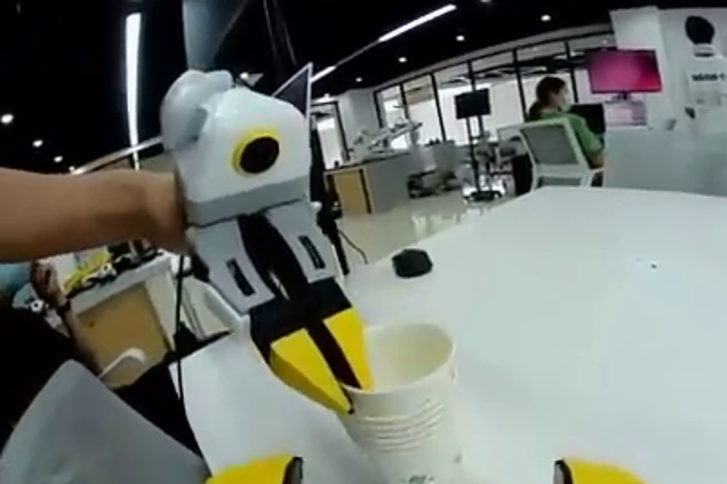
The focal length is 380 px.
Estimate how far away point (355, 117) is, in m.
5.711
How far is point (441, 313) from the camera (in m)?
0.520
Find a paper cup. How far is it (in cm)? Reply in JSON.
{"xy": [400, 423], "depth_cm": 18.4}
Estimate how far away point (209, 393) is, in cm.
42.2
